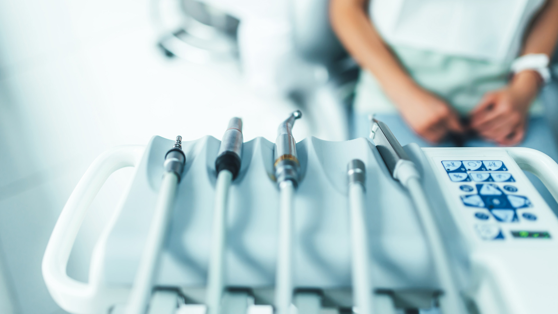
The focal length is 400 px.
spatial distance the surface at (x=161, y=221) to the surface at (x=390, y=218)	22.4 centimetres.
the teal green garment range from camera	93.2 centimetres.
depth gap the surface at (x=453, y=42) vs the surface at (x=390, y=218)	49.5 centimetres.
